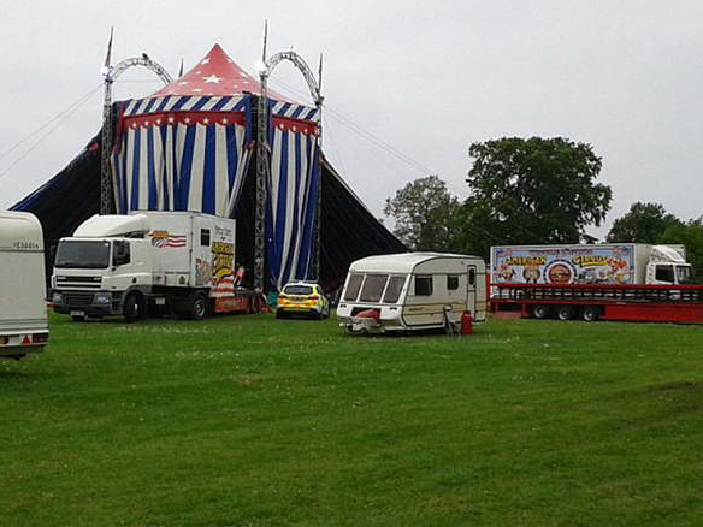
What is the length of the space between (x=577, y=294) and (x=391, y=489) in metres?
31.8

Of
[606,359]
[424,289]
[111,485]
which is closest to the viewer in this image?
[111,485]

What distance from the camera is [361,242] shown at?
1862 inches

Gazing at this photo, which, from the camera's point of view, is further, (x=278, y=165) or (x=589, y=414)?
(x=278, y=165)

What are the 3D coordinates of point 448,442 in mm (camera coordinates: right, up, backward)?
(1008, -1860, -9921)

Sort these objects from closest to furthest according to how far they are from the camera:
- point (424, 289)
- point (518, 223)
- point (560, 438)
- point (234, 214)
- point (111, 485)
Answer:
1. point (111, 485)
2. point (560, 438)
3. point (424, 289)
4. point (234, 214)
5. point (518, 223)

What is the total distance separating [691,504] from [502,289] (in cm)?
3305

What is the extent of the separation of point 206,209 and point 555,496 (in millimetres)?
35333

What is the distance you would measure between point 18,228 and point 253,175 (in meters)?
28.3

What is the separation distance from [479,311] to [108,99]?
23.5 metres

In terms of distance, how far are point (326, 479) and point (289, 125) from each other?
3612 cm

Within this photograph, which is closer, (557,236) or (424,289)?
(424,289)

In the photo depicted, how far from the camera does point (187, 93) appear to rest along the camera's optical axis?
4309 centimetres

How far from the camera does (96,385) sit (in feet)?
44.8

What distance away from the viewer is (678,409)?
12113 mm

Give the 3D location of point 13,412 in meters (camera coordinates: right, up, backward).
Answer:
(-4.04, -1.78, -11.34)

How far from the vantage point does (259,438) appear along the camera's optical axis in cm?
1005

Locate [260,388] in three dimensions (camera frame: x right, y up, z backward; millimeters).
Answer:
(-1305, -1789, -13655)

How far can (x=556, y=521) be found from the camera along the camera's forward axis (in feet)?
23.3

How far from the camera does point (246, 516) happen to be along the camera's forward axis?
710 centimetres

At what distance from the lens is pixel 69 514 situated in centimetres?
708

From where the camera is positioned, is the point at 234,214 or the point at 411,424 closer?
the point at 411,424

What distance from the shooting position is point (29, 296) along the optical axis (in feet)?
47.6
